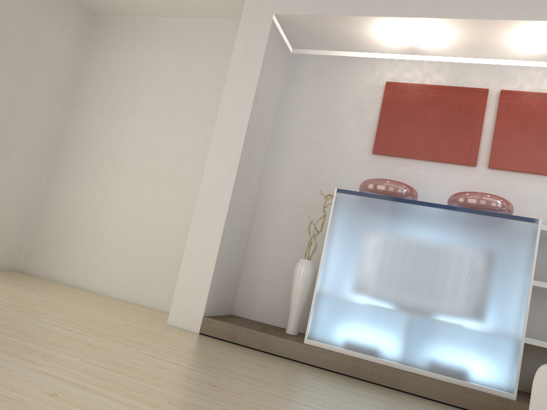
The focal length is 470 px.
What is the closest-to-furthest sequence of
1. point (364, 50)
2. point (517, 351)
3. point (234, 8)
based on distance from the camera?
point (517, 351), point (364, 50), point (234, 8)

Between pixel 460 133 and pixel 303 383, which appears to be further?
pixel 460 133

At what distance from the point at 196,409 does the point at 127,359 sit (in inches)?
32.6

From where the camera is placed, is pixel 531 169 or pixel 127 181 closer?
pixel 531 169

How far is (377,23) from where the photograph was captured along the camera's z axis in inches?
180

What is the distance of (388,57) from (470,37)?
2.91 ft

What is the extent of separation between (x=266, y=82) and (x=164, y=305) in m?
2.70

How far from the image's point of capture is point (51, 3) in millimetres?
5888

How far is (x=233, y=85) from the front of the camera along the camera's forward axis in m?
4.78

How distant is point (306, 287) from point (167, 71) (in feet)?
10.8

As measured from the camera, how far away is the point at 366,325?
397cm

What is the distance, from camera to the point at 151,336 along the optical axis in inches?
149

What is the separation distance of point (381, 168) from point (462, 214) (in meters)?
1.17

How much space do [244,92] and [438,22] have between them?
1915mm

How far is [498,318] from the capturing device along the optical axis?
12.1 feet

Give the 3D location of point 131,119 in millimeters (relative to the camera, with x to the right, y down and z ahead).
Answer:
(-1792, -1083, 5984)

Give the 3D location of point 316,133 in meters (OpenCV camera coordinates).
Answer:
(0.47, -0.78, 5.17)

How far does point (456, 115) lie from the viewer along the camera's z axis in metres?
4.71

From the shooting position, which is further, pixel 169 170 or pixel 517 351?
pixel 169 170

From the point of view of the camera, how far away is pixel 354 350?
3.96m

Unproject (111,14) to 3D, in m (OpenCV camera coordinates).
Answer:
(-2.18, -2.56, 6.38)

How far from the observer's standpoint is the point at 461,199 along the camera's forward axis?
13.3 feet

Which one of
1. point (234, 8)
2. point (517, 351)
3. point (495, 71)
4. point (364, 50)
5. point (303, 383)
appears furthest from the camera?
point (234, 8)
